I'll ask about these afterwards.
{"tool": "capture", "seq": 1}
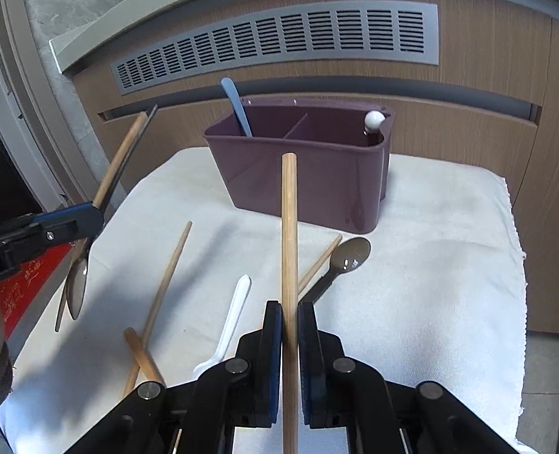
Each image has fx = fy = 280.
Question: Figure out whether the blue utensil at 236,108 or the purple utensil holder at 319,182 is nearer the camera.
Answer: purple utensil holder

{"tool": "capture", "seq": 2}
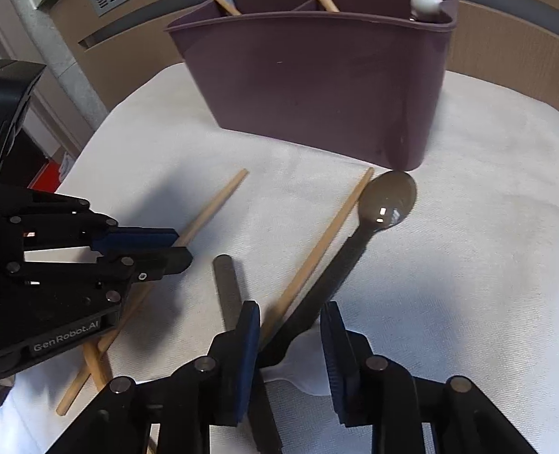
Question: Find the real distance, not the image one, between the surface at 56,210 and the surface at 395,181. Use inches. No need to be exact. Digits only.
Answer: 8

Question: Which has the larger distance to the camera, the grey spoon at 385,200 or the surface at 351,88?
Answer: grey spoon at 385,200

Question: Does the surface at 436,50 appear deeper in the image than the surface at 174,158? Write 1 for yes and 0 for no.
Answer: 0

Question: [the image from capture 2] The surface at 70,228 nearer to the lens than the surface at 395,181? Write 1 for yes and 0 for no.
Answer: 1

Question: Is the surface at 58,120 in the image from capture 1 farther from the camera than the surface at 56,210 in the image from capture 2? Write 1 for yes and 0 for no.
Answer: 1

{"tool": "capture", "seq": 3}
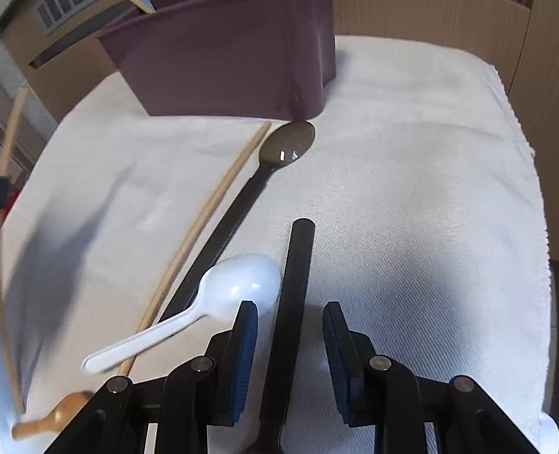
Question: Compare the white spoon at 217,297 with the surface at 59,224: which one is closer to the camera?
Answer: white spoon at 217,297

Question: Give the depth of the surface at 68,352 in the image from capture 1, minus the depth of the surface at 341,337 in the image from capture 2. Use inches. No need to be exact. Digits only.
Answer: 6

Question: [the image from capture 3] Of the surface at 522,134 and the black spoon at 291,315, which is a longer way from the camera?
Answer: surface at 522,134

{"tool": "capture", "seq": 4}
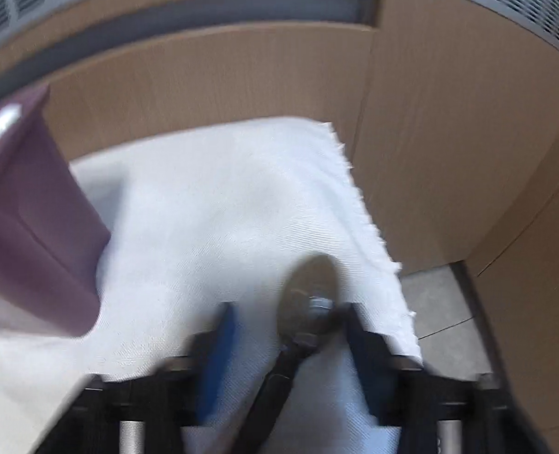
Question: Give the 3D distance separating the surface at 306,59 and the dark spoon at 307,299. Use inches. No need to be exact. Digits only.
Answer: 7

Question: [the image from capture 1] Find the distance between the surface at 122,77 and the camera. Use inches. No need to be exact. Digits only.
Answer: 18

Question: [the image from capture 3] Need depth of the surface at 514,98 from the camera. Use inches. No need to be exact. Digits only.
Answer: 9

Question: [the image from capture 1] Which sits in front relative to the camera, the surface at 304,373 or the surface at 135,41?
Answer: surface at 304,373

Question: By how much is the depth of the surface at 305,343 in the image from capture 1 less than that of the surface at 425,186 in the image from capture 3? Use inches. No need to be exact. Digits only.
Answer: 2

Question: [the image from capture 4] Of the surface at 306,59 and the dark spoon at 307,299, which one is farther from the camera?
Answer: surface at 306,59

